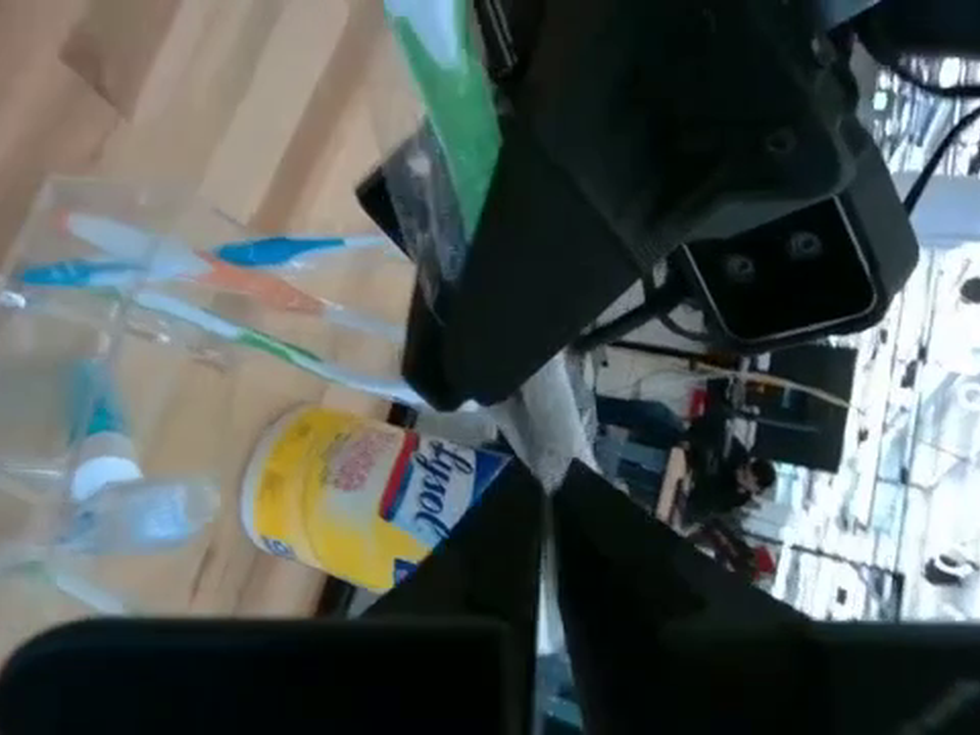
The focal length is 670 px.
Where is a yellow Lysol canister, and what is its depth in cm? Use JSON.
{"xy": [364, 497], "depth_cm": 38.9}
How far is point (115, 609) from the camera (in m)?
0.276
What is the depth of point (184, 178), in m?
0.345
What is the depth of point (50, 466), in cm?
30.8
